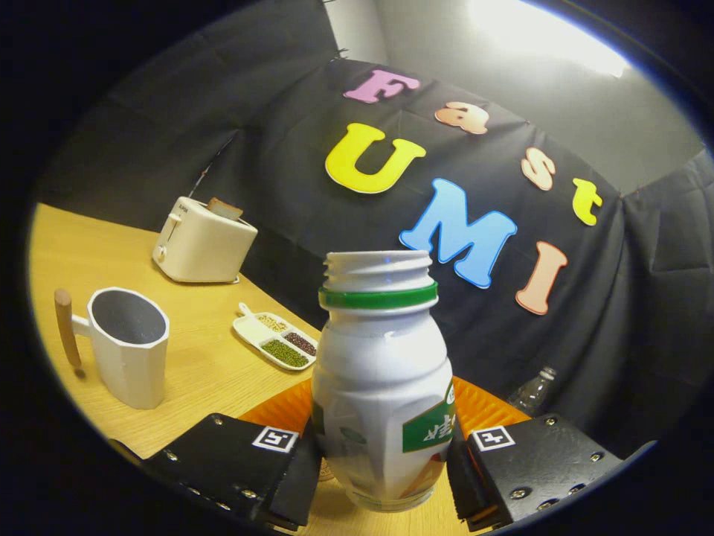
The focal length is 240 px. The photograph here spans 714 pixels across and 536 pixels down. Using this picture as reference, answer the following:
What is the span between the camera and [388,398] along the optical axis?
66mm

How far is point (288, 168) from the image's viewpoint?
75.3 centimetres

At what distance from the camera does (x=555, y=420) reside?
0.05 metres

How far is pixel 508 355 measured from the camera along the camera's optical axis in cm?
66.1

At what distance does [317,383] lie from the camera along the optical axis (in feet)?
0.27

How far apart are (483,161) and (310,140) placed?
0.61 metres

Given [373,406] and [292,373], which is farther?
[292,373]

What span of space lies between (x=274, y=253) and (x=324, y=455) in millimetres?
734

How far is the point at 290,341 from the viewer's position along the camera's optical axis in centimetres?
38.3

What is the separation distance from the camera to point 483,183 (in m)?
0.68

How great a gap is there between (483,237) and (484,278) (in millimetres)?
145

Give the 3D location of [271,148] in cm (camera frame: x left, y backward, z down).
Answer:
(33.0, -76.2, -50.3)

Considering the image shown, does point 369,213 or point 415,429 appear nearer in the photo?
point 415,429

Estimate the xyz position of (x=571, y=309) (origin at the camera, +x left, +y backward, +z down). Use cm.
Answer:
(-78.7, -63.1, 16.9)

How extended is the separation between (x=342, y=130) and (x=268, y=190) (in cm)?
35.0

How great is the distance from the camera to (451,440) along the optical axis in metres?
0.07

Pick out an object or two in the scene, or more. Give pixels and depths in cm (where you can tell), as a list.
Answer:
- white cup (129, 342)
- white bottle (381, 387): 6.8 cm
- clear plastic bottle (534, 391)
- orange ribbed coaster (285, 413): 8.7 cm
- cream toaster (203, 242): 39.8 cm
- table (210, 372): 23.2 cm

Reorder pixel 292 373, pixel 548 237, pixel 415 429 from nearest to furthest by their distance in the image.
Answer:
pixel 415 429, pixel 292 373, pixel 548 237
